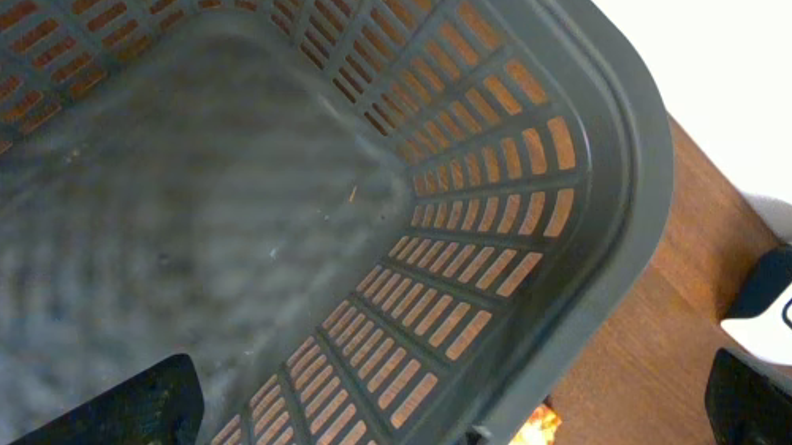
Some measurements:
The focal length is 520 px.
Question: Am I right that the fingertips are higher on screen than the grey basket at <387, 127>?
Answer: no

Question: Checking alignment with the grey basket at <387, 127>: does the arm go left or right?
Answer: left

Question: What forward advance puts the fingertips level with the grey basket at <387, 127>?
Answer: 12.5 in

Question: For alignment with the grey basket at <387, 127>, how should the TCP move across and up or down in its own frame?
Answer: left 2.2 in; down 2.2 in

